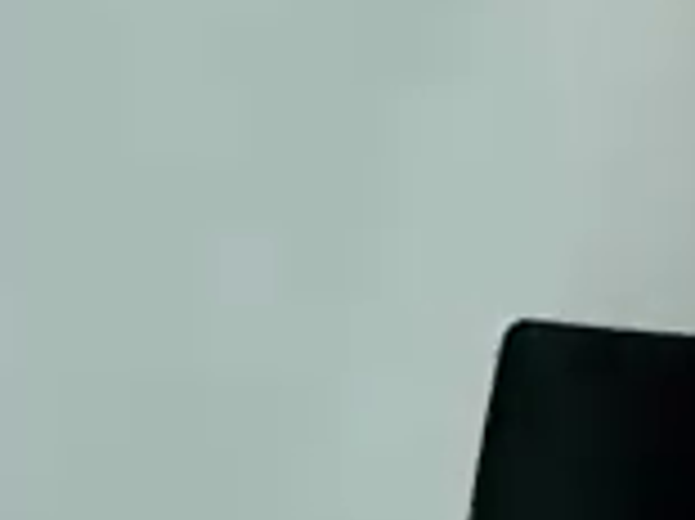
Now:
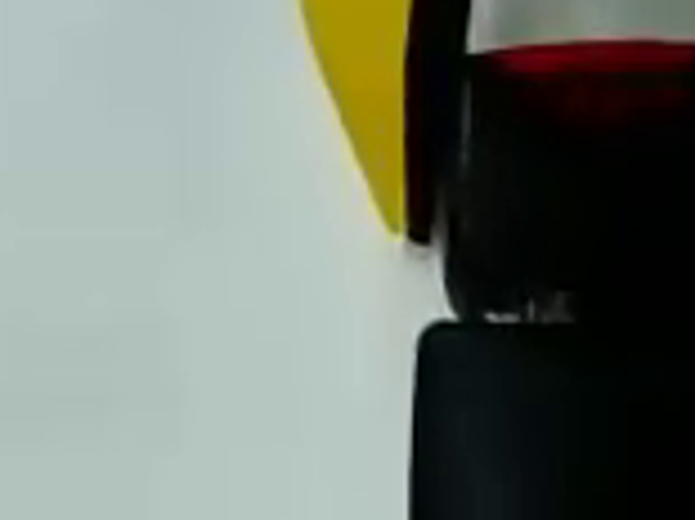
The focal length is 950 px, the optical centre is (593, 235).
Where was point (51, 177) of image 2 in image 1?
[222, 138]
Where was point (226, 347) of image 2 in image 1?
[356, 313]
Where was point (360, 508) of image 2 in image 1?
[450, 477]
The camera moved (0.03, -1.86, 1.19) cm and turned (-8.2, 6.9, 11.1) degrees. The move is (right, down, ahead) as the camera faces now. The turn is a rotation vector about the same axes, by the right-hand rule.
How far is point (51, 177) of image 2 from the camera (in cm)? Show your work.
Match in image 1: (222, 138)
Lens distortion: too large to triangulate
Depth ≈ 17.3 cm
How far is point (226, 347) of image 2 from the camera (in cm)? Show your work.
Match in image 1: (356, 313)
Lens distortion: too large to triangulate
Depth ≈ 15.2 cm
